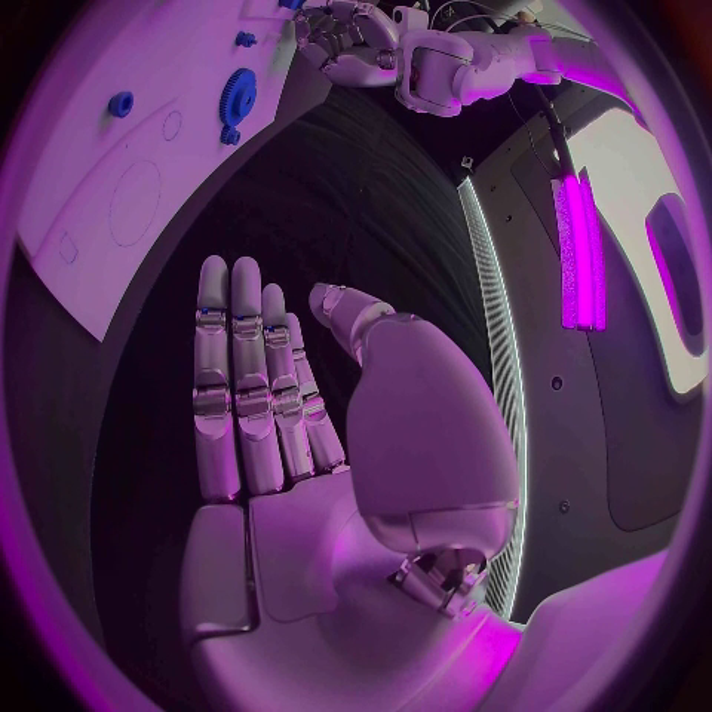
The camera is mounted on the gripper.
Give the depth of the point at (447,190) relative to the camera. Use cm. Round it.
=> about 205cm
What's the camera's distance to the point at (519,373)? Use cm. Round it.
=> about 132cm
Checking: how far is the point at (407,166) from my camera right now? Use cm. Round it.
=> about 146cm
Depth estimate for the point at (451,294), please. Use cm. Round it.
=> about 136cm
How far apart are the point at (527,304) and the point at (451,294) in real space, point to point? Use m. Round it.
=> about 0.80m
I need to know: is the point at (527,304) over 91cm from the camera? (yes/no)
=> yes
